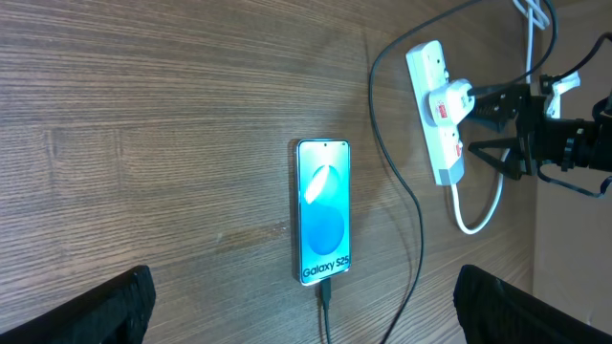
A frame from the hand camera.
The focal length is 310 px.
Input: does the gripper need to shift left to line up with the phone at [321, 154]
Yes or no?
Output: No.
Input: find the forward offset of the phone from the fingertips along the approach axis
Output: 222 millimeters.
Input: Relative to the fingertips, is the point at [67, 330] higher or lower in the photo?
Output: Lower.
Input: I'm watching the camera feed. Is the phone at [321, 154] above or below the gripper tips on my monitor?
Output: Above.
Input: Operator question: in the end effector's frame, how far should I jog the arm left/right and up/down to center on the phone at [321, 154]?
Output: Right 16 millimeters and down 50 millimeters.
